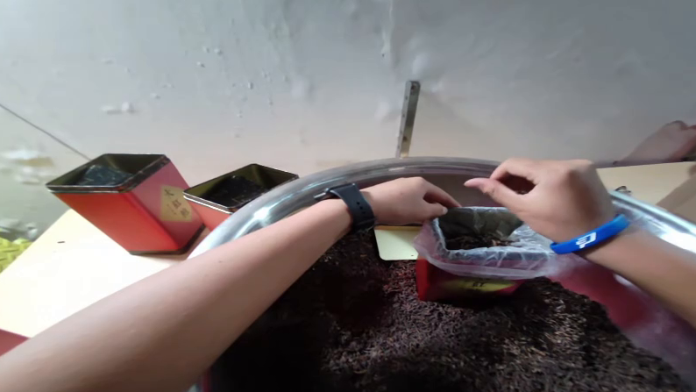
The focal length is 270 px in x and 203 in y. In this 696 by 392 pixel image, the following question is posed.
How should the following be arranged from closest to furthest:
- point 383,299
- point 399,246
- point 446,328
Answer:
1. point 446,328
2. point 383,299
3. point 399,246

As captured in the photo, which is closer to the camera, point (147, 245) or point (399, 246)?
point (399, 246)

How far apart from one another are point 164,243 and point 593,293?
70.2 cm

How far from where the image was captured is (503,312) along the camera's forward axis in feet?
1.08

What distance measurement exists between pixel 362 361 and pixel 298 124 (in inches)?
22.72

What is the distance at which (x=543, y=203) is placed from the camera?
0.647 ft

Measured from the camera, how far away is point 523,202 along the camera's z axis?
0.21 meters

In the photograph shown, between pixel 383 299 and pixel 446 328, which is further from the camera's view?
pixel 383 299

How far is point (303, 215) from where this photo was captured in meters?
0.23

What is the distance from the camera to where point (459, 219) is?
1.121ft

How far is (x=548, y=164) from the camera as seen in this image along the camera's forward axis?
0.20 metres

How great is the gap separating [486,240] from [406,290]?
0.544ft

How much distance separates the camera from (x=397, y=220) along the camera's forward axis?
25.8 cm

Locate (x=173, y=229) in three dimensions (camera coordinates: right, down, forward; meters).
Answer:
(-0.286, 0.079, 0.503)

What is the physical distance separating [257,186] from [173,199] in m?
0.16

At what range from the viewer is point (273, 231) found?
21.3 centimetres

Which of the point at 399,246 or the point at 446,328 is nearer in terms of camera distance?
the point at 446,328

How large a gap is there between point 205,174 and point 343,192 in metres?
0.55

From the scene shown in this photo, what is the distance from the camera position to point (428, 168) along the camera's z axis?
47.5 cm

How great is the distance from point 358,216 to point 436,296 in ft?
0.73

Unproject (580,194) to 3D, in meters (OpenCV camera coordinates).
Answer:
(0.174, -0.003, 0.184)

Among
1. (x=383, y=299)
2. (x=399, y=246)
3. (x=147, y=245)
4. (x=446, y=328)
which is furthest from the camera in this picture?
(x=147, y=245)

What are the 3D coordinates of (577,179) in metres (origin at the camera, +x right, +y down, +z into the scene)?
(0.170, -0.018, 0.185)
